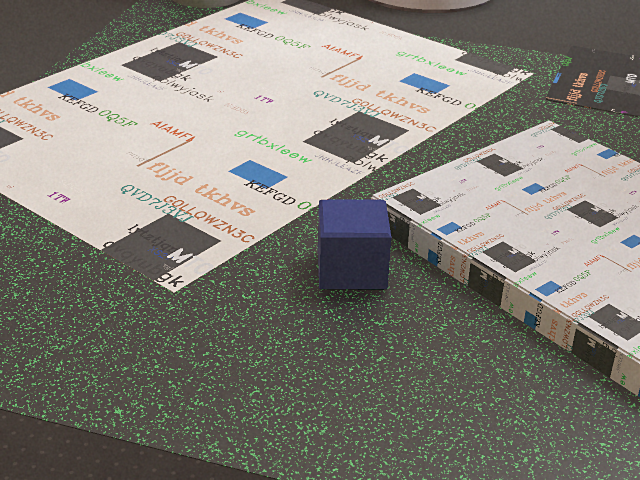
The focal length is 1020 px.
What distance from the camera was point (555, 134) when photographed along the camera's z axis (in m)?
0.518

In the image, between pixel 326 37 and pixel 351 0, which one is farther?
pixel 351 0

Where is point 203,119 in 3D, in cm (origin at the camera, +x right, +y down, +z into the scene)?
(-6.4, -6.6, 55.5)

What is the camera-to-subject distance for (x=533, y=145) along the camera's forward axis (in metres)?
0.507

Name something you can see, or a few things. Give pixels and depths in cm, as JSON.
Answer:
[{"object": "block", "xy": [353, 244], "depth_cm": 41.4}]

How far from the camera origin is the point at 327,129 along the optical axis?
0.548 m

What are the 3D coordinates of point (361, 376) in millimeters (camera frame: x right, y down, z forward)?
(16, 51, 382)

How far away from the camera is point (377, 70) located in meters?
0.614

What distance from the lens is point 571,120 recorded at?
565 mm

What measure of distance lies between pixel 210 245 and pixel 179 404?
0.103 meters

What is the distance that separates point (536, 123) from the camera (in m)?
0.561

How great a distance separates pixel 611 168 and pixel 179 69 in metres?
0.263

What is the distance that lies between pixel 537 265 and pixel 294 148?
0.531 feet

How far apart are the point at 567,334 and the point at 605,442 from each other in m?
0.052

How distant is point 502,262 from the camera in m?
0.421

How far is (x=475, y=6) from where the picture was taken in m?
0.704

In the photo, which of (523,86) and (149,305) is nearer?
(149,305)

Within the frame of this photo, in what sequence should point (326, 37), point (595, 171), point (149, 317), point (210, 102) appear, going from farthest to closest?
1. point (326, 37)
2. point (210, 102)
3. point (595, 171)
4. point (149, 317)
